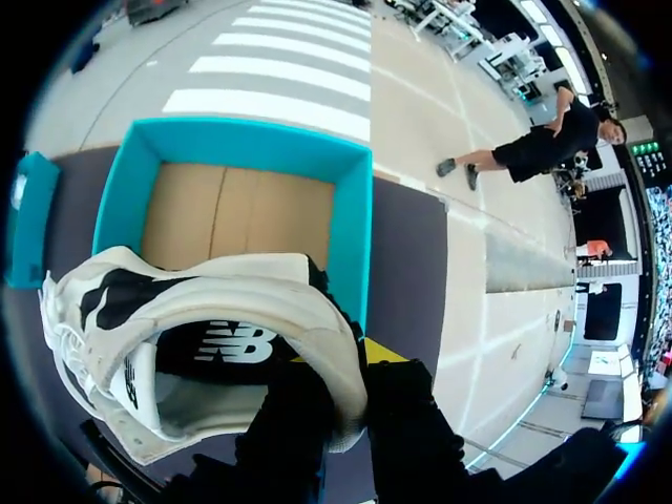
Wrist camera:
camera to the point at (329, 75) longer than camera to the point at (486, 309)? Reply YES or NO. NO
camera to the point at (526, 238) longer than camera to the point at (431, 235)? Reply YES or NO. YES
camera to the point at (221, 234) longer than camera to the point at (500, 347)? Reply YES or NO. NO
